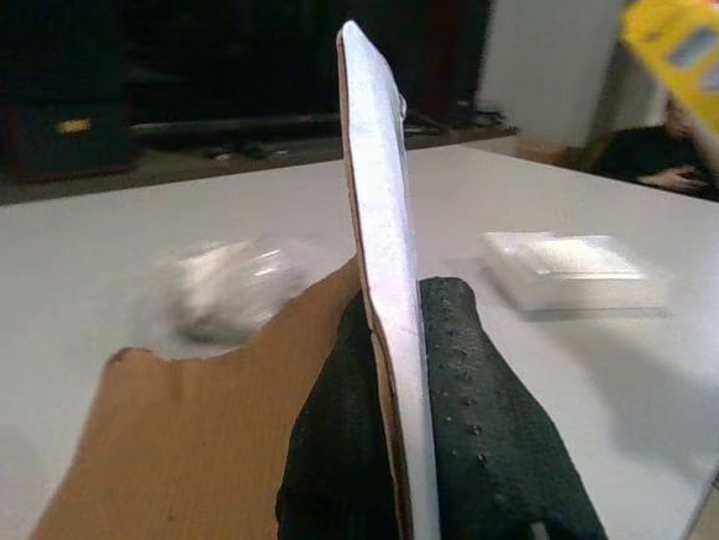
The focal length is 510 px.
From the viewpoint of this photo, the point at (492, 274) is 47.8 centimeters away.
Comparing how far the flat white box at (576, 268) and the point at (629, 456) are from the camera, the nearer is the point at (629, 456).
The scene depth at the point at (384, 445) is 5.9 centimeters.
Measured from the camera, the closer of the point at (77, 466) and the point at (709, 408) is the point at (77, 466).
